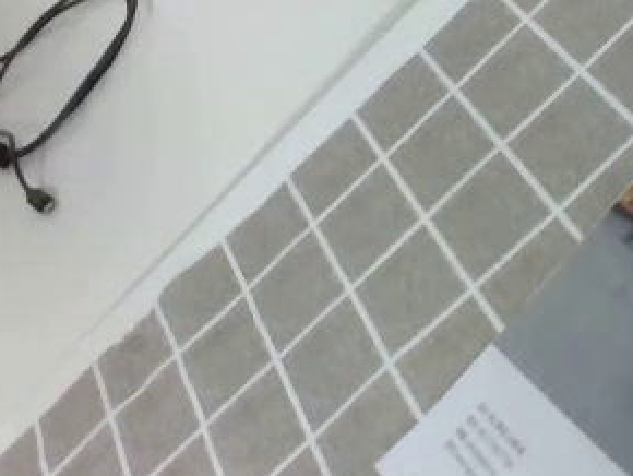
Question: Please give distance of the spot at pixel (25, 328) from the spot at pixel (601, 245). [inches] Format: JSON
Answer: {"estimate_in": 12.4}

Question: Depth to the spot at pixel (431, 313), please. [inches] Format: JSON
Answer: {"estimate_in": 18.1}

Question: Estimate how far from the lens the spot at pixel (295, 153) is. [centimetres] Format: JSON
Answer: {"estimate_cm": 57.6}

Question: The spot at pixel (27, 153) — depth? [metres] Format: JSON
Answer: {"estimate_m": 0.736}

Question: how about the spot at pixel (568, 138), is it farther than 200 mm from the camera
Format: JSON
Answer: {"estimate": true}

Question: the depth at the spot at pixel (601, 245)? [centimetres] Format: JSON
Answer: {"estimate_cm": 41.1}

